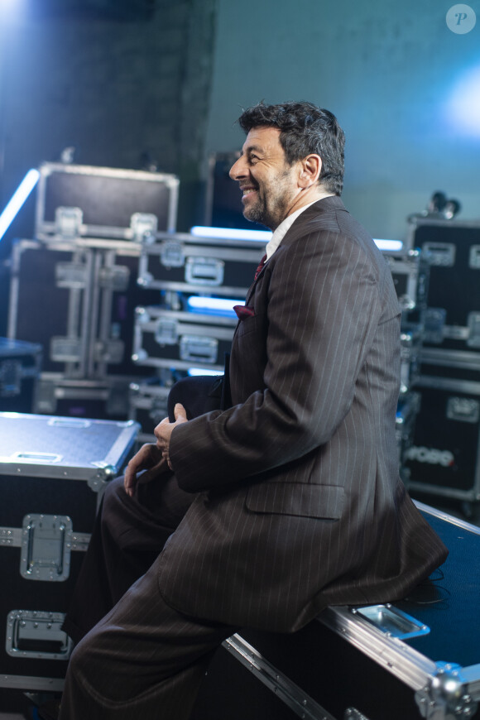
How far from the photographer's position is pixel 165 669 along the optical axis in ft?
4.46

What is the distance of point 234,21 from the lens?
5434mm

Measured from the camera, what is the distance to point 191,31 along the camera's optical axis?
5.52m

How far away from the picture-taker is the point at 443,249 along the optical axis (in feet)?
13.6

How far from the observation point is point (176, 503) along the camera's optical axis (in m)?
1.68

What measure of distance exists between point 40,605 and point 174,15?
487 cm

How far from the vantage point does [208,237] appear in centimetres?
392

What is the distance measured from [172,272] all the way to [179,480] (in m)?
2.76

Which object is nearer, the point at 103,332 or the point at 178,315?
the point at 178,315

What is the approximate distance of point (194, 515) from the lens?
1.40 m

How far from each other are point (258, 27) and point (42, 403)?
3184 mm

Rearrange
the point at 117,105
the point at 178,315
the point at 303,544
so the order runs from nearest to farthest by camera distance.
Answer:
the point at 303,544 < the point at 178,315 < the point at 117,105

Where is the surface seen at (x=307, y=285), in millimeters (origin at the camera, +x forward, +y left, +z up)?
(1277, -120, 133)

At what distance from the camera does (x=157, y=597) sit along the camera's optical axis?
1.35 m

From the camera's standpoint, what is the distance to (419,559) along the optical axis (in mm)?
1478

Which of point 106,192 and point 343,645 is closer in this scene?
point 343,645

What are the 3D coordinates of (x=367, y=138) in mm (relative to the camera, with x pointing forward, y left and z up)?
(5125, -903, 1574)

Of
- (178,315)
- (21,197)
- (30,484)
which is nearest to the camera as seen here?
(30,484)

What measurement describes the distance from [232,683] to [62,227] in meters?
3.69

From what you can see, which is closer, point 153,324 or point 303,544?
point 303,544

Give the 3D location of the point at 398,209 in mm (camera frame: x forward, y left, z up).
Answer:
(5086, -1118, 1060)

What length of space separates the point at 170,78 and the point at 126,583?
4735mm

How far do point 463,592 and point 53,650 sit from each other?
1151 millimetres
